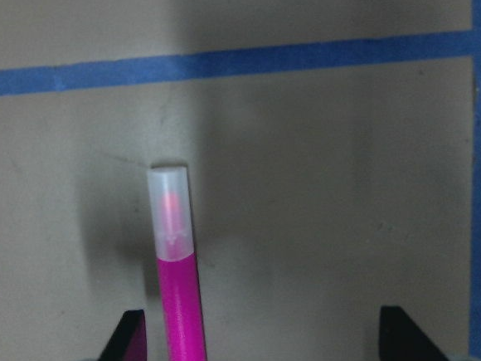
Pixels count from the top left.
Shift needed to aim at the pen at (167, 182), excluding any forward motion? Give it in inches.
1.5 inches to the left and 2.2 inches up, then it's aligned.

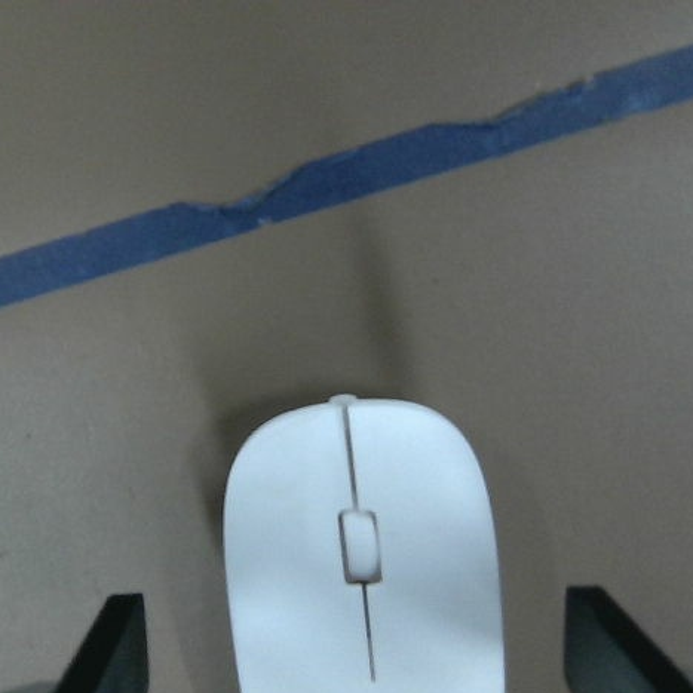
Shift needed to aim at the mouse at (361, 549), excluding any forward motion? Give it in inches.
0.0 inches to the right and 0.8 inches up, then it's aligned.

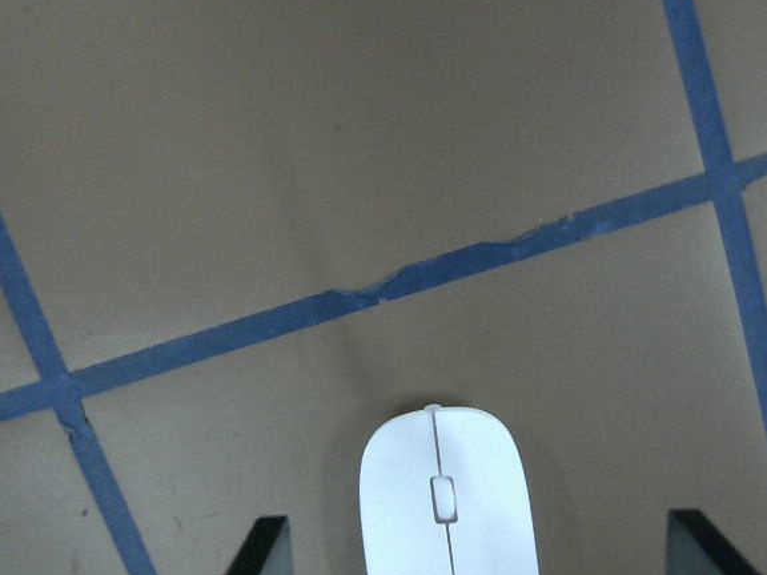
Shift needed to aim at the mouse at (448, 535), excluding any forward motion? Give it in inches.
0.2 inches to the left and 0.9 inches down, then it's aligned.

